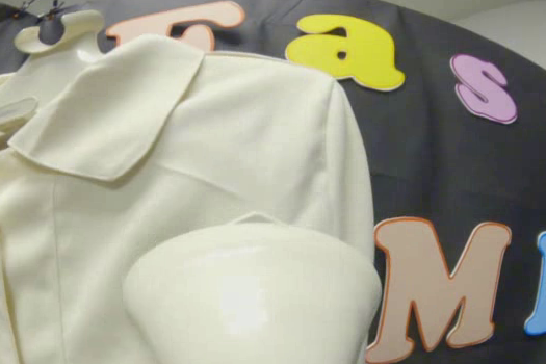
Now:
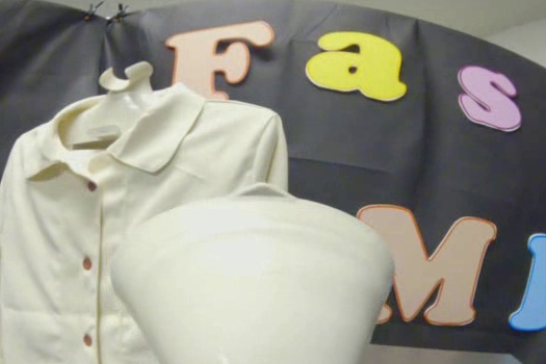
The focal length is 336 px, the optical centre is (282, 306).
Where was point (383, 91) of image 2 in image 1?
[379, 79]
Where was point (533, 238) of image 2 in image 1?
[541, 237]
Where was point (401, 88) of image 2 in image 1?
[399, 77]
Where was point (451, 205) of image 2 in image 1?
[466, 210]
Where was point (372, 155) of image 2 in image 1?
[377, 156]
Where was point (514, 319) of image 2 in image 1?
[528, 325]
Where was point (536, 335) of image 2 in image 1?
out of view
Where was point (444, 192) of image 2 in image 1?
[458, 196]
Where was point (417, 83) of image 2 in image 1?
[414, 72]
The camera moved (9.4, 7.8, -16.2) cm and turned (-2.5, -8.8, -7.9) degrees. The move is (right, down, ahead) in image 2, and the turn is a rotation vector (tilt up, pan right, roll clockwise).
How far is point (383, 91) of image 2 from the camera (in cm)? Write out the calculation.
In image 1: (379, 79)
Lens distortion: too large to triangulate
Estimated depth ≈ 59.0 cm
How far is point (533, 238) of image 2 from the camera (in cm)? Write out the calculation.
In image 1: (541, 237)
Lens distortion: too large to triangulate
Estimated depth ≈ 66.1 cm
